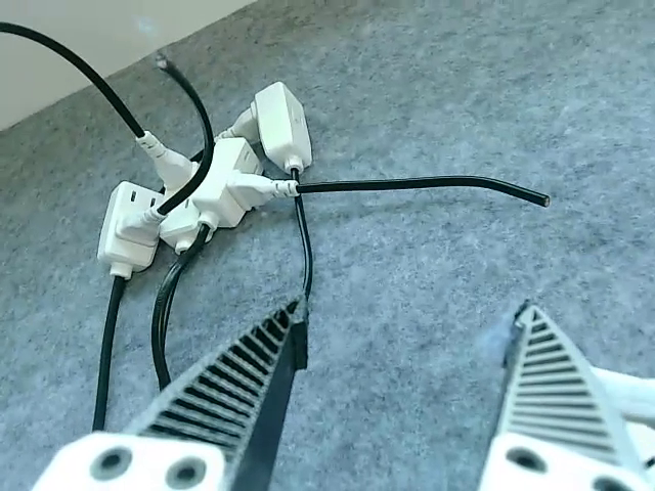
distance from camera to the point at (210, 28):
41.2 cm
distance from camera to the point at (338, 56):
32.5 cm
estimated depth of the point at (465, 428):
17.9 cm
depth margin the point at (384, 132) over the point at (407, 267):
5.0 cm
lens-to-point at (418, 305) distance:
21.0 cm
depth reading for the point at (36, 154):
40.2 cm
